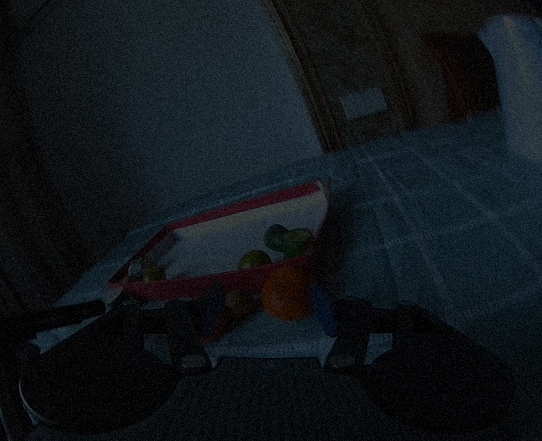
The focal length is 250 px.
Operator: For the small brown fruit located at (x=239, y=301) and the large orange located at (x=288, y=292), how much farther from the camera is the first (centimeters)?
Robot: The extra depth of the small brown fruit located at (x=239, y=301) over the large orange located at (x=288, y=292) is 3.2cm.
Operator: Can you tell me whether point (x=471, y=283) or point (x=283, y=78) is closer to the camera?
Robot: Between point (x=471, y=283) and point (x=283, y=78), the one closer to the camera is point (x=471, y=283).
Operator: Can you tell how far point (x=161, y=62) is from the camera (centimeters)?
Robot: The photo places point (x=161, y=62) at a depth of 80.2cm.
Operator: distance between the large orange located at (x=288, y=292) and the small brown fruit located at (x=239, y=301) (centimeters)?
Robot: The Euclidean distance from the large orange located at (x=288, y=292) to the small brown fruit located at (x=239, y=301) measures 5.4cm.
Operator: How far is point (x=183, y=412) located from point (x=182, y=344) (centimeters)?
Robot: Going straight from point (x=183, y=412) to point (x=182, y=344) covers 2.6cm.
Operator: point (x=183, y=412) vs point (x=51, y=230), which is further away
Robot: Of point (x=183, y=412) and point (x=51, y=230), the camera is farther from point (x=51, y=230).
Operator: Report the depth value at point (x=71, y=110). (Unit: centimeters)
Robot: The range from the camera to point (x=71, y=110) is 83.6cm.
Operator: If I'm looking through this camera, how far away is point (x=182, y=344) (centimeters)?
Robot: The z-distance from the camera to point (x=182, y=344) is 6.4cm.
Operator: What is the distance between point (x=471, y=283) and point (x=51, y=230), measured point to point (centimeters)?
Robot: Between point (x=471, y=283) and point (x=51, y=230), the distance is 143.3cm.
